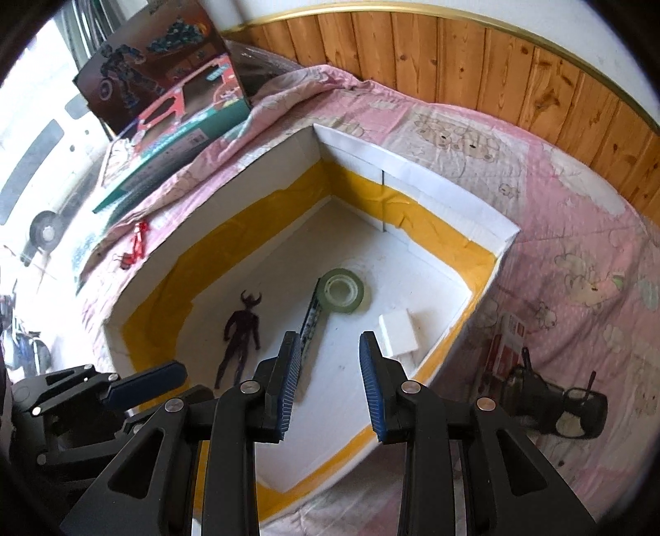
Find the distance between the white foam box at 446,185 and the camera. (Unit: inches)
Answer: 6.8in
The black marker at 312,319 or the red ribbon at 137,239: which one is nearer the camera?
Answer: the black marker
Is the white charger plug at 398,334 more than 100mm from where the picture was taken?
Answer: yep
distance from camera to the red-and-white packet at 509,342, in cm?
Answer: 19.6cm
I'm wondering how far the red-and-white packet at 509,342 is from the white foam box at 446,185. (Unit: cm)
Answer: 16.3cm
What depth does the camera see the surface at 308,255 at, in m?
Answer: 0.305m
